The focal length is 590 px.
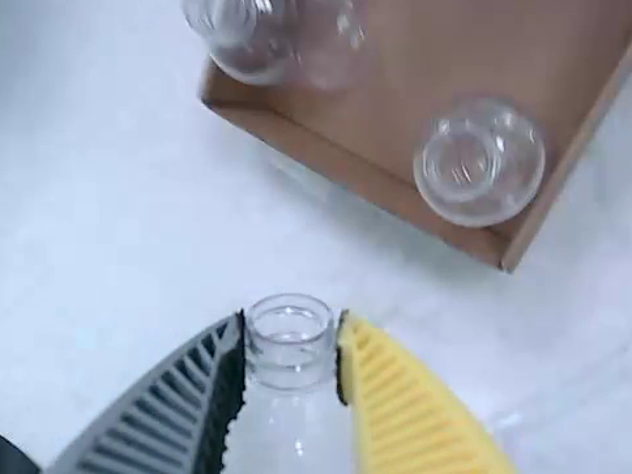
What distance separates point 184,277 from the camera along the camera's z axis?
371mm

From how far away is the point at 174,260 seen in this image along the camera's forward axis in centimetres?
37.2

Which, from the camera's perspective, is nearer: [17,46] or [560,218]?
[560,218]

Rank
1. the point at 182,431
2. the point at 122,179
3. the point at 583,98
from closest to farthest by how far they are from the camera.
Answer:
the point at 182,431 → the point at 583,98 → the point at 122,179

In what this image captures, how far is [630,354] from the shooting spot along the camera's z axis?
0.267 meters

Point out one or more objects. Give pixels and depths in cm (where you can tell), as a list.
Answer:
- clear bottle (281,466)
- white table (72,220): 39.2 cm
- uncapped bottle (478,162)
- cardboard box (338,165): 27.9 cm

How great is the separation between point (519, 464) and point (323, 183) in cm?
17.0

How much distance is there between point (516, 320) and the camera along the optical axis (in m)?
0.281

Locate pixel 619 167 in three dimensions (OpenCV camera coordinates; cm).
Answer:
(12.7, -2.9, 25.4)

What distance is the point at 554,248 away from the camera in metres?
0.269

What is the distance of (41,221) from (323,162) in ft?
0.754

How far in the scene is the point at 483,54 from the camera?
271 mm

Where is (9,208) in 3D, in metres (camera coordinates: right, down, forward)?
(-0.213, -0.020, 0.407)

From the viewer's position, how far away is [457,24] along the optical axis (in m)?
0.274

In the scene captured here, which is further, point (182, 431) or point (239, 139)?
point (239, 139)

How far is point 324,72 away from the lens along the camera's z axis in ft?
0.977

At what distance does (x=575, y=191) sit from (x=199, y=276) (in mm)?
217

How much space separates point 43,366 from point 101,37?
233mm
